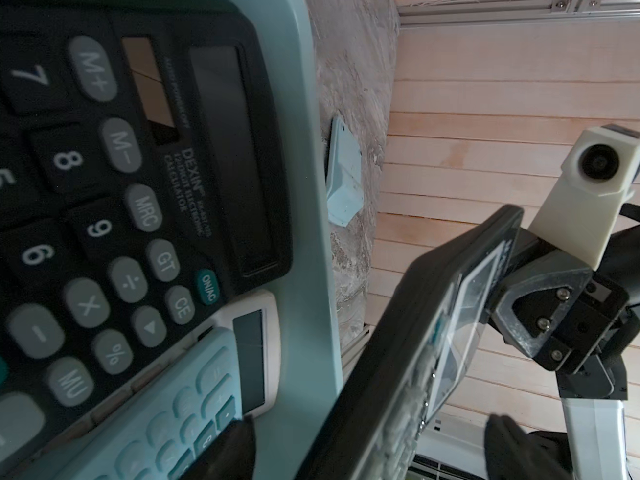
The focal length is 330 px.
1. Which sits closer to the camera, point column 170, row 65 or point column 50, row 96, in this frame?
point column 50, row 96
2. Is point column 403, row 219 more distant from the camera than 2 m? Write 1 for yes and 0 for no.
0
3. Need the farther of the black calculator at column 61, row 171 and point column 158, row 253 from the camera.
point column 158, row 253
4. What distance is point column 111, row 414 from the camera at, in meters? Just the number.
0.158
